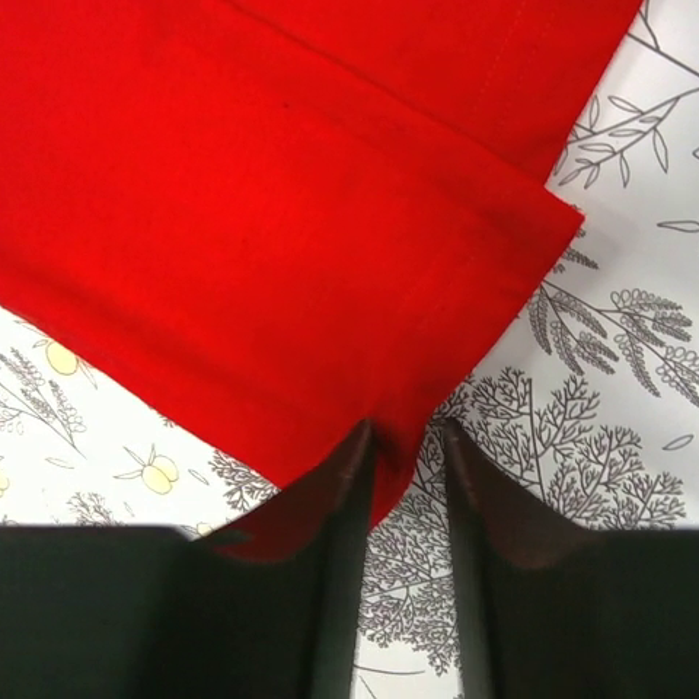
<question>After spinning the image half a turn, is the floral-printed table covering @ [682, 379] on the right-hand side?</question>
<answer>No.</answer>
<question>Where should a robot be, left or right of the floral-printed table covering @ [682, 379], to pull it away from the side edge of the picture it's nearest?</question>
<answer>Left.</answer>
